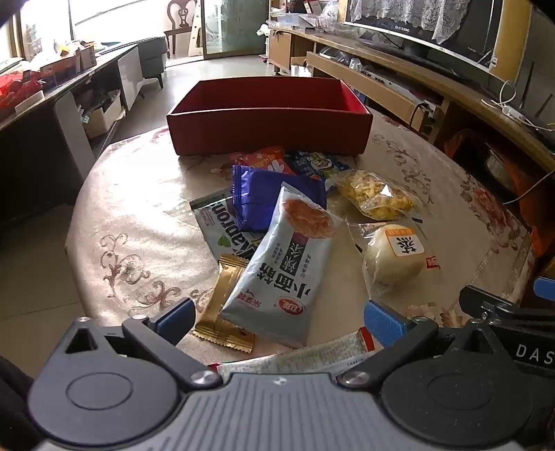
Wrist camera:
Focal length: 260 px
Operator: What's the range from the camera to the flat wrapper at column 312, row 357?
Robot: 7.3in.
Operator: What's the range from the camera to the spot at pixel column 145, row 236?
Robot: 10.0in.
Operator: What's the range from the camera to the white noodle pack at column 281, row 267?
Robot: 8.0in.
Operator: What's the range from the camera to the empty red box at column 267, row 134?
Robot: 12.9in.
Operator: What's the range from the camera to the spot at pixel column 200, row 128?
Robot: 12.4in.
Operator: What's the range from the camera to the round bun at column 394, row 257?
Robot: 8.1in.
